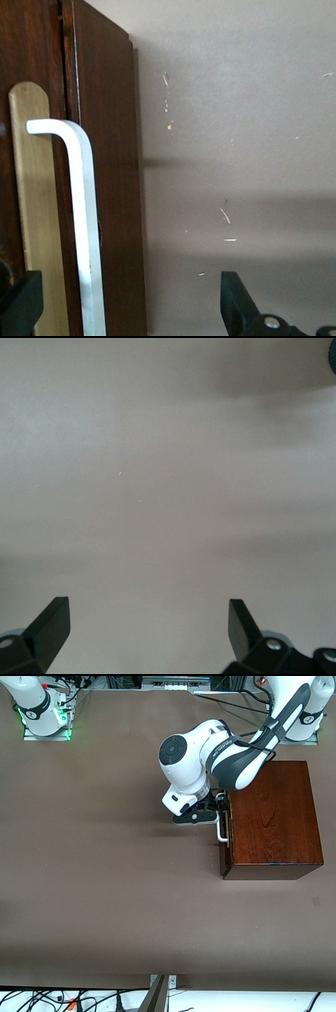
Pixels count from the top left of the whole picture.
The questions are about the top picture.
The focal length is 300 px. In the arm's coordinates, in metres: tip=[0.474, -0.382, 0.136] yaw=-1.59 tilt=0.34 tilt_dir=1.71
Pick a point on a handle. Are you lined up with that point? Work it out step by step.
Handle: at (82, 207)
Going straight down, the gripper lands at: (189, 206)
Offset right in the image ≈ -0.019 m
Offset up in the image ≈ 0.042 m
Image right, in the arm's axes = (cos(yaw), sin(yaw)) = (cos(-1.59), sin(-1.59)) = (-0.019, -1.000)
Image up, in the arm's axes = (-sin(yaw), cos(yaw)) = (1.000, -0.019)
Move = offset right × image right + offset up × image up = -0.019 × (-0.019, -1.000) + 0.042 × (1.000, -0.019) = (0.042, 0.018) m
Target = tip + move = (0.474, -0.382) + (0.042, 0.018) = (0.516, -0.364) m
Distance to move = √(0.042² + 0.018²) = 0.046 m
Lined up (within 0.02 m)? 0.046 ≥ 0.02, so no
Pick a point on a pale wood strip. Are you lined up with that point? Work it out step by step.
Pale wood strip: at (39, 207)
Going straight down, the gripper lands at: (189, 206)
Offset right in the image ≈ -0.047 m
Offset up in the image ≈ 0.039 m
Image right, in the arm's axes = (cos(yaw), sin(yaw)) = (cos(-1.59), sin(-1.59)) = (-0.019, -1.000)
Image up, in the arm's axes = (-sin(yaw), cos(yaw)) = (1.000, -0.019)
Move = offset right × image right + offset up × image up = -0.047 × (-0.019, -1.000) + 0.039 × (1.000, -0.019) = (0.040, 0.046) m
Target = tip + move = (0.474, -0.382) + (0.040, 0.046) = (0.514, -0.336) m
Distance to move = √(0.040² + 0.046²) = 0.061 m
Lined up (within 0.02 m)? 0.061 ≥ 0.02, so no
